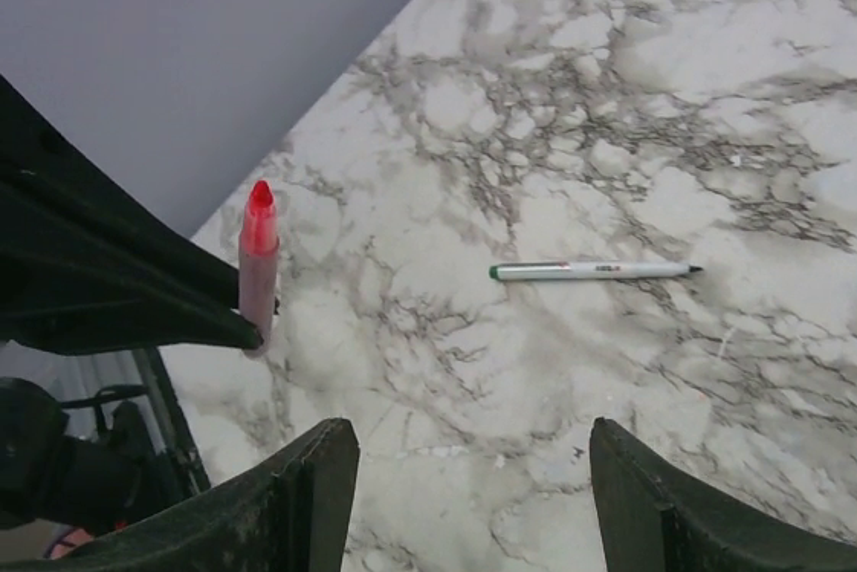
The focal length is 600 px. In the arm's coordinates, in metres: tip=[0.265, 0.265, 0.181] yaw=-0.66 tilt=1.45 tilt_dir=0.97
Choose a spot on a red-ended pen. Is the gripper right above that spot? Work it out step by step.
Red-ended pen: pixel (260, 233)
Spot straight below the gripper: (646, 570)
Offset right in the image: about -0.041 m
Offset up in the image: about 0.049 m
Image right, in the arm's axes = (cos(yaw), sin(yaw)) = (cos(-0.66), sin(-0.66)) = (0.790, -0.613)
Image up, in the arm's axes = (-sin(yaw), cos(yaw)) = (0.613, 0.790)
Move = offset right * image right + offset up * image up = -0.041 * (0.790, -0.613) + 0.049 * (0.613, 0.790) = (-0.002, 0.064) m
Target = tip + move = (0.265, 0.265) + (-0.002, 0.064) = (0.263, 0.329) m
Distance to move = sqrt((-0.002)^2 + 0.064^2) = 0.064 m
Lined up (within 0.02 m)? 0.064 >= 0.02, so no
